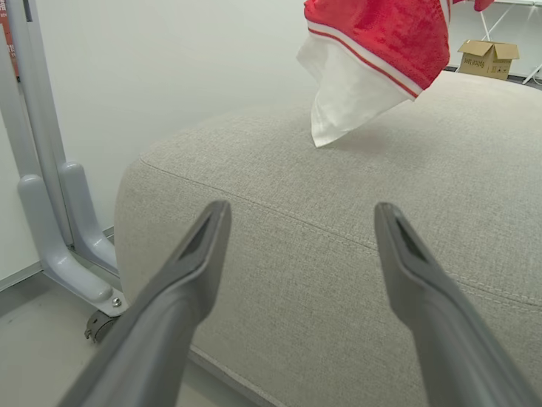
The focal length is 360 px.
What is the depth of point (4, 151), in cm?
52.8
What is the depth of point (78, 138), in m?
0.622
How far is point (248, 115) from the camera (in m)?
0.520
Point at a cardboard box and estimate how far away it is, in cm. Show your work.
Position in the image: (486, 55)
Edge pixels: (463, 56), (510, 62)
Size in the image = √((510 − 463)² + (62 − 56)²) = 47 px
Real size ≈ 35.0 cm
Distance = focal length × real size / size in the image = 360 × 35.0 / 47 = 268.1 cm
